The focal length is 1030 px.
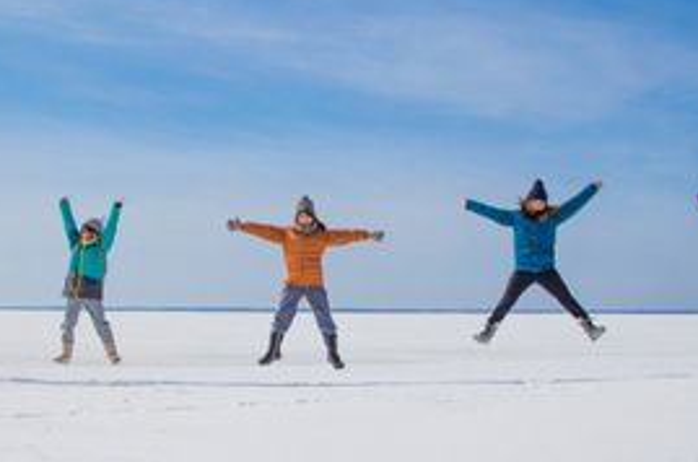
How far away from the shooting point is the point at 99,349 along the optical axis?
16096mm

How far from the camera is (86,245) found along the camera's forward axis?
1349cm

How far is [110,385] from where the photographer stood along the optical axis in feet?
28.9

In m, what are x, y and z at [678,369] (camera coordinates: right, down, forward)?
(3.45, 1.46, 10.78)

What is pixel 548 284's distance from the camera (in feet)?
43.9

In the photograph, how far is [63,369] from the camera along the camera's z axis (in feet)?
36.6

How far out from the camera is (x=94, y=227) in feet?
44.4

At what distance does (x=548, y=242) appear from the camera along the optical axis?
1347 cm

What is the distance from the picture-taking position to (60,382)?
29.9 ft

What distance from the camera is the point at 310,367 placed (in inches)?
475
